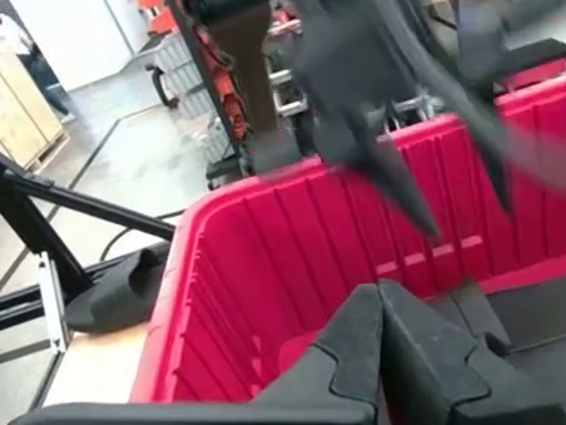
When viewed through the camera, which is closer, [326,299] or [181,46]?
[326,299]

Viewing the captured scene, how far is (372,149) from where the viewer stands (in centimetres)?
26.0

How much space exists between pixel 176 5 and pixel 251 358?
2356 mm

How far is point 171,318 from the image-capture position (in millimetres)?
344

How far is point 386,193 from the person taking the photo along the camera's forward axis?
27.1 centimetres

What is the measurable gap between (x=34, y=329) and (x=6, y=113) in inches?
100.76

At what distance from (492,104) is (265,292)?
0.34m

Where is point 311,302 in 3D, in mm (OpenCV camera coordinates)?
(32, 98, 525)

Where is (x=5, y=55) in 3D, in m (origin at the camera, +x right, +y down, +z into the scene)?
(-2.433, -1.380, 4.508)

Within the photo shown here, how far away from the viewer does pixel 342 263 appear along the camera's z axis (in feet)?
1.65

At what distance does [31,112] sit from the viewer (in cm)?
462.5

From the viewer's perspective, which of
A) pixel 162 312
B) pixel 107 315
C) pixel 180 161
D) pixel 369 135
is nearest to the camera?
pixel 369 135

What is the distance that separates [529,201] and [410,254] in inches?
5.26

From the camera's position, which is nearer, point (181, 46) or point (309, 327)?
point (309, 327)

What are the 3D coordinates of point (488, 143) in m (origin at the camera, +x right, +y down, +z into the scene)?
(0.108, -0.036, 0.244)

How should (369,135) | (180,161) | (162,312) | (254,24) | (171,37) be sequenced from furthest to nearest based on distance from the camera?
1. (180,161)
2. (171,37)
3. (254,24)
4. (162,312)
5. (369,135)

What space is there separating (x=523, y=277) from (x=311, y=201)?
25.0 cm

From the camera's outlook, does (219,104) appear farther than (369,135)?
Yes

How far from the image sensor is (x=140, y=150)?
4050 millimetres

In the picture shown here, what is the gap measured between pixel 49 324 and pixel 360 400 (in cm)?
78.4

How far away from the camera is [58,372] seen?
70.2 centimetres

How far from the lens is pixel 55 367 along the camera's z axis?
0.73 metres

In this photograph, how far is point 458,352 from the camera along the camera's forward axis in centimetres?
6.8
